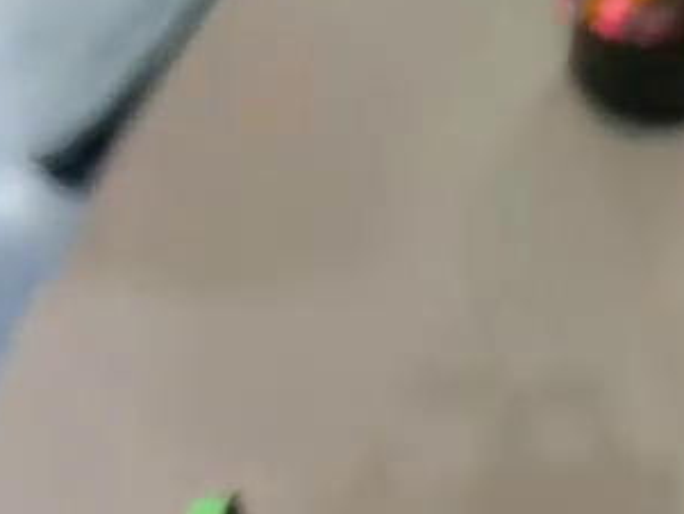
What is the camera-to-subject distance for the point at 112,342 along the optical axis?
0.433m

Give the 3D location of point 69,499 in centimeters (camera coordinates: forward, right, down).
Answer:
(41.8, -15.0, 12.8)

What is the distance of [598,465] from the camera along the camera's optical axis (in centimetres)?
35.2

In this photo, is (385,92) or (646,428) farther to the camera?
(385,92)

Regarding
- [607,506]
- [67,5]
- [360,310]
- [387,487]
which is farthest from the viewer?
[67,5]

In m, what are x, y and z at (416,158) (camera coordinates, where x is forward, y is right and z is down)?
(0.415, 0.037, -0.050)

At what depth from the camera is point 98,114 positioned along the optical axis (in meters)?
0.649

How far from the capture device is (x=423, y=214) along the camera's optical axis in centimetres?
40.6

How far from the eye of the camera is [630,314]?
1.200ft

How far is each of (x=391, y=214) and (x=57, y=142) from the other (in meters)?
0.362

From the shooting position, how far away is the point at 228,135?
0.448 metres

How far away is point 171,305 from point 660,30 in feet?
0.903

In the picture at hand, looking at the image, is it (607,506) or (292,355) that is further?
(292,355)

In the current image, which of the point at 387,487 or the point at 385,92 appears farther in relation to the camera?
the point at 385,92

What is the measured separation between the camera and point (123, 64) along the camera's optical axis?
0.617m

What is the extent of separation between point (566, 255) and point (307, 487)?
0.546 feet

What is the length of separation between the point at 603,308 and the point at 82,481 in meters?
0.283

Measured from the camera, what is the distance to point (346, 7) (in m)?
0.451

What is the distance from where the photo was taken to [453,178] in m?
0.407

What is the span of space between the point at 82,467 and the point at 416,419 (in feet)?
0.601

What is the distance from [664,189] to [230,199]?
223 mm

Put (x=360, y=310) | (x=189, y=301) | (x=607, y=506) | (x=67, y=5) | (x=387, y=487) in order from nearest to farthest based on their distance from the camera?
(x=607, y=506) < (x=387, y=487) < (x=360, y=310) < (x=189, y=301) < (x=67, y=5)

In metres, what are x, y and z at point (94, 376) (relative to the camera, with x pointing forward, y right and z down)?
(0.431, -0.135, 0.063)
